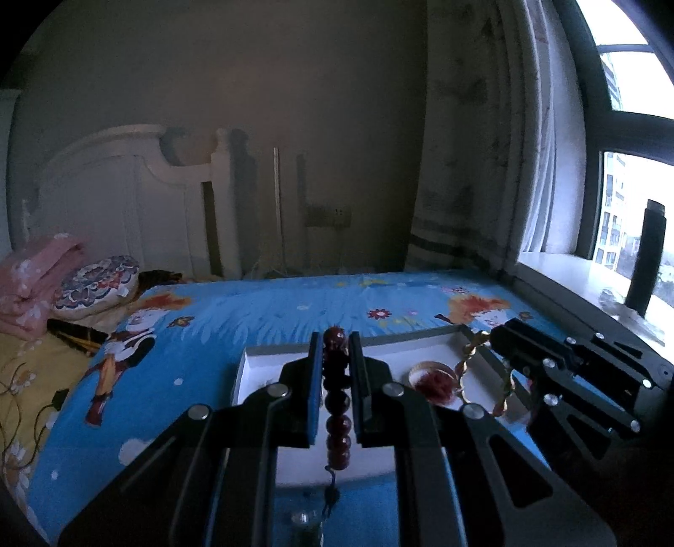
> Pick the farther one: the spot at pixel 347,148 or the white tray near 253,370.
The spot at pixel 347,148.
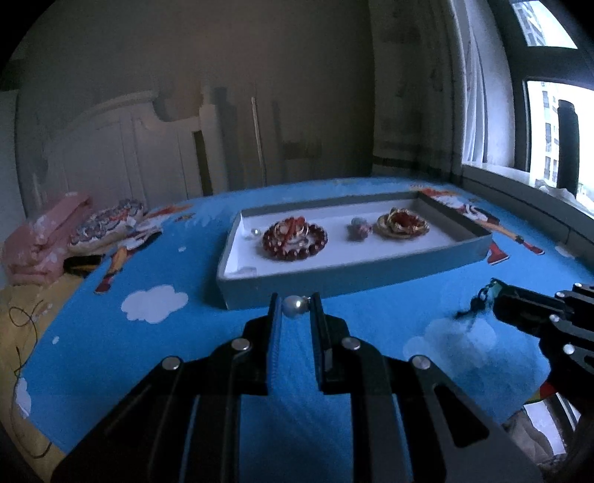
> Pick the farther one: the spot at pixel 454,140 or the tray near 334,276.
The spot at pixel 454,140.
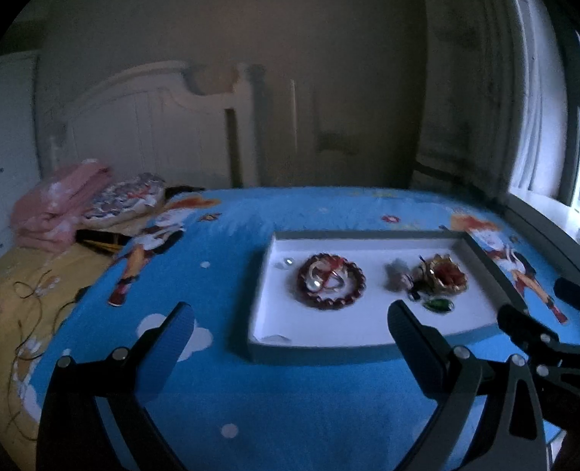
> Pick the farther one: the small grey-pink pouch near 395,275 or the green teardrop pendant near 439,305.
The small grey-pink pouch.
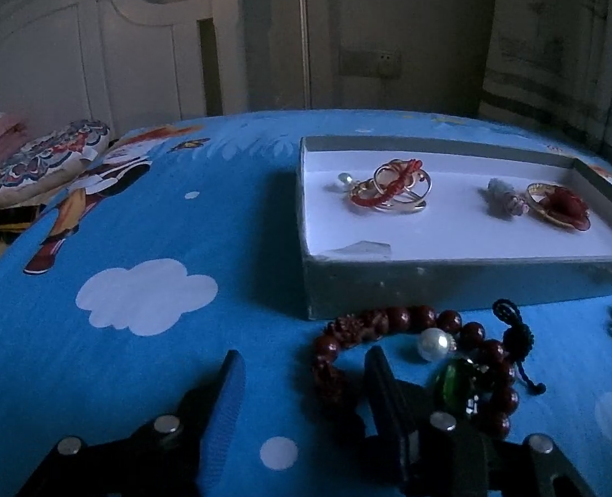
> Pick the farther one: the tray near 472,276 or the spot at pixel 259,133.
The spot at pixel 259,133.
